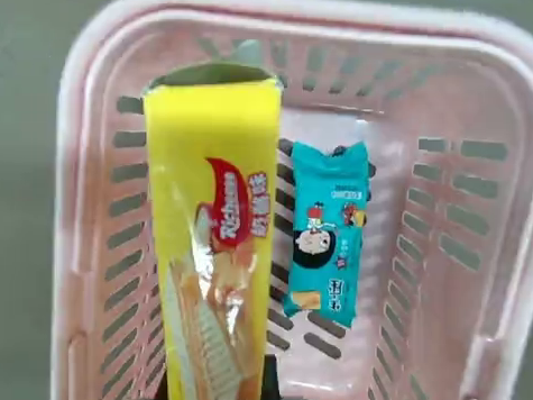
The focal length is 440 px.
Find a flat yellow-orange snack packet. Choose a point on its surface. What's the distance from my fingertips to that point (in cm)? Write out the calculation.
Where the fingertips would meet: at (225, 373), depth: about 15.6 cm
Flat yellow-orange snack packet: at (211, 287), depth: about 9.9 cm
Forward = object depth - fingertip depth = 9.9 - 15.6 = -5.7 cm
Right of the fingertips: about 0.0 cm
Down from the fingertips: about -4.0 cm
Total distance = sqrt(forward^2 + right^2 + down^2) = sqrt((-5.7)^2 + 0.0^2 + (-4.0)^2) = 7.0 cm
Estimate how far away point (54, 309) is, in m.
0.192
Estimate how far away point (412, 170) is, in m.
0.293
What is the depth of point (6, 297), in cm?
36.4
